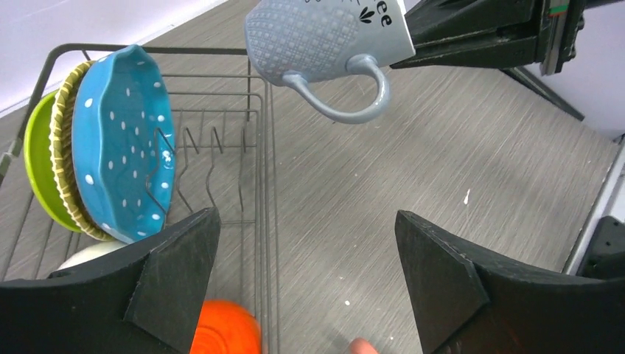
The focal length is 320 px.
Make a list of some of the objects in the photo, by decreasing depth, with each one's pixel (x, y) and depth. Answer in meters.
- metal dish rack: [224, 150]; 0.453 m
- blue polka dot plate: [123, 138]; 0.298 m
- orange bowl: [224, 327]; 0.283 m
- green plate: [37, 153]; 0.256 m
- yellow plate: [63, 110]; 0.246 m

